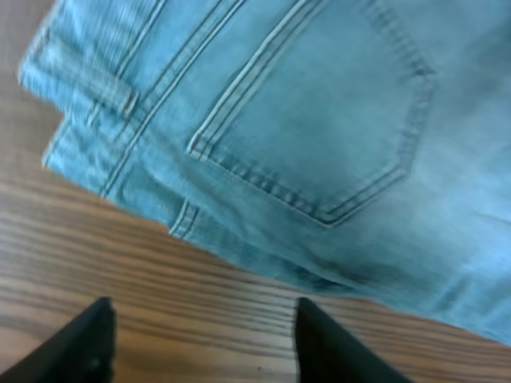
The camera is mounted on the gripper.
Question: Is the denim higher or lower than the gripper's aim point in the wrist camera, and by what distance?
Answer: Up 1.5 cm

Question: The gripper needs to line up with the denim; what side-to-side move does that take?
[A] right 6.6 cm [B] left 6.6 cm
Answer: A

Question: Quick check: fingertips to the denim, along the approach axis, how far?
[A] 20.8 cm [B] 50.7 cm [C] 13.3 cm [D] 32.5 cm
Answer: C

